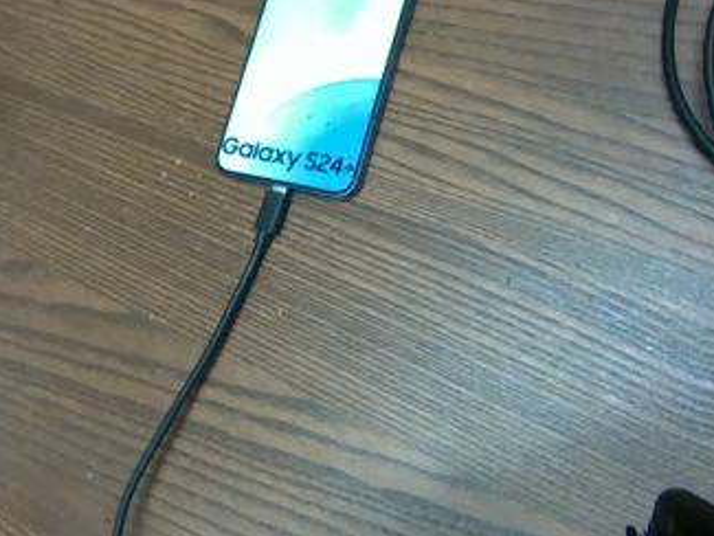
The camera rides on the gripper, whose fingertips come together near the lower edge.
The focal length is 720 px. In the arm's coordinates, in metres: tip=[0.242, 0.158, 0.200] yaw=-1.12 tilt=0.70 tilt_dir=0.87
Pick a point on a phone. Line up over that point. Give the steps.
Phone: pixel (337, 12)
Spot straight below the gripper: (476, 448)
Gap right in the image ≈ -0.056 m
Gap up in the image ≈ 0.203 m
Image right, in the arm's axes = (cos(yaw), sin(yaw)) = (cos(-1.12), sin(-1.12)) = (0.436, -0.900)
Image up, in the arm's axes = (-sin(yaw), cos(yaw)) = (0.900, 0.436)
Move = gap right · image right + gap up · image up = -0.056 · (0.436, -0.900) + 0.203 · (0.900, 0.436) = (0.158, 0.139) m
New position = tip + move = (0.242, 0.158) + (0.158, 0.139) = (0.400, 0.297) m
Distance to move = √(0.158² + 0.139²) = 0.210 m
Lined up already (within 0.02 m)? 0.210 ≥ 0.02, so no
